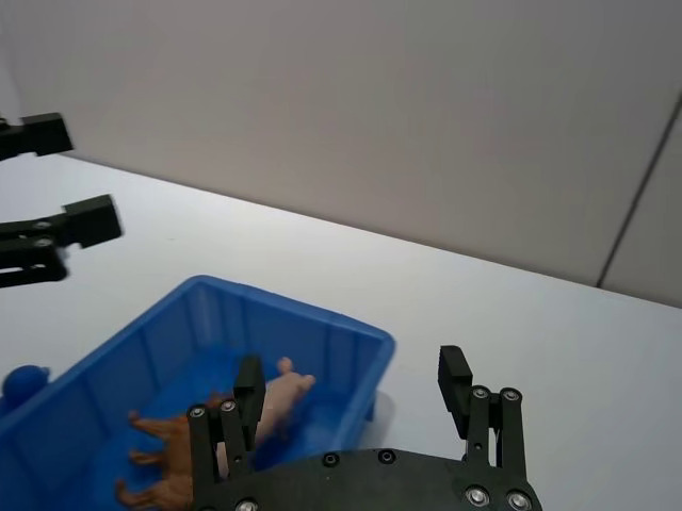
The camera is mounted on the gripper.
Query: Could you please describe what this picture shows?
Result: A blue plastic bin holding toy animals sits on a white surface, with black gripper fingers in the foreground and more black gripper parts at the left edge.
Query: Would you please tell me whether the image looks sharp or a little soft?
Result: A little soft
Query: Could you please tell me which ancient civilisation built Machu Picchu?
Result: The Inca
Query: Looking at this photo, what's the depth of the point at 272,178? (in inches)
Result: about 23.5 inches
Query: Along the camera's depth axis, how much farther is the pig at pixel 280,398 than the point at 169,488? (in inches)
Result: about 1.5 inches
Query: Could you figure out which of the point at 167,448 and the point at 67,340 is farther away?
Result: the point at 67,340
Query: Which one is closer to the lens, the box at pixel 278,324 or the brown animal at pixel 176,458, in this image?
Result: the brown animal
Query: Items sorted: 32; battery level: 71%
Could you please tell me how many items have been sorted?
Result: 32 items
